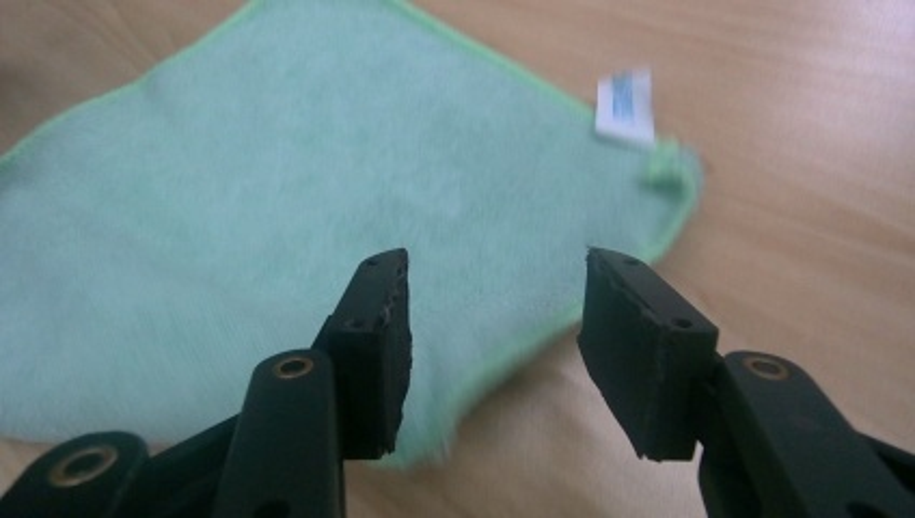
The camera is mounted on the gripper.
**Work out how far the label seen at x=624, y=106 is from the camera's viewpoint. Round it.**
About 8 in.

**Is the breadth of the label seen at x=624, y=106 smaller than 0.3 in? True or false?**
False.

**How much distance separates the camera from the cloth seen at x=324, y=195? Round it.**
About 8 in.

